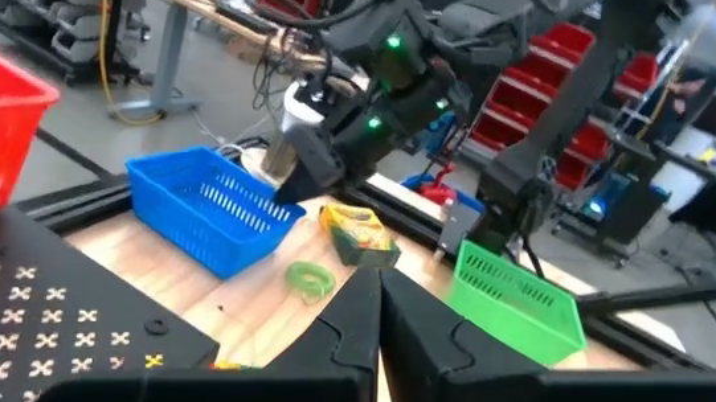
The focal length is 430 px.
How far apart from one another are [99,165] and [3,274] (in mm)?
2056

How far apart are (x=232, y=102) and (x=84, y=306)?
3.327m

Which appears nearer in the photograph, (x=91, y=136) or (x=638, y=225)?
(x=91, y=136)

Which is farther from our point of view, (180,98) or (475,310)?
(180,98)

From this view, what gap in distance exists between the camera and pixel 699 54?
12.151 ft

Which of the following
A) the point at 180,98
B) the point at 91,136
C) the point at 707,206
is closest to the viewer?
the point at 91,136

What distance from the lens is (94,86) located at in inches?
101.54

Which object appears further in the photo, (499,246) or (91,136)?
(91,136)

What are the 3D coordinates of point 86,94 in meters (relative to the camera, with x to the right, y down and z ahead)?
(-1.598, -0.628, 2.458)

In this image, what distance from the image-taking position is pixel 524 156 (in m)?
0.566

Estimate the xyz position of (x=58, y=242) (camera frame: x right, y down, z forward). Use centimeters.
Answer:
(-12.8, 1.8, 17.7)

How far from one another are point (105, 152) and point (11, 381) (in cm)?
223.0

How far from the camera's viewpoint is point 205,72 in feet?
11.854

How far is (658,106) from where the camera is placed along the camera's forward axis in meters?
3.706

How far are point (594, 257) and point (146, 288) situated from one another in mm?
3833

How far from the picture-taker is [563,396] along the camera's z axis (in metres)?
0.035

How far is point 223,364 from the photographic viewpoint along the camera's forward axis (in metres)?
0.315

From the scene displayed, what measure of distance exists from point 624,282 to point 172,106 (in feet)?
11.387

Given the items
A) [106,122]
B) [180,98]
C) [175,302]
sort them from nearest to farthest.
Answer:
[175,302], [106,122], [180,98]

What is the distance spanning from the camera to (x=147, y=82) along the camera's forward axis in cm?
289.1

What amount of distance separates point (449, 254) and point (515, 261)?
0.296ft

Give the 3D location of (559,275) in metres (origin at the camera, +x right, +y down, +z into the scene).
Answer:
(0.329, 0.123, 0.710)

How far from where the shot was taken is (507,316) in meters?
0.467
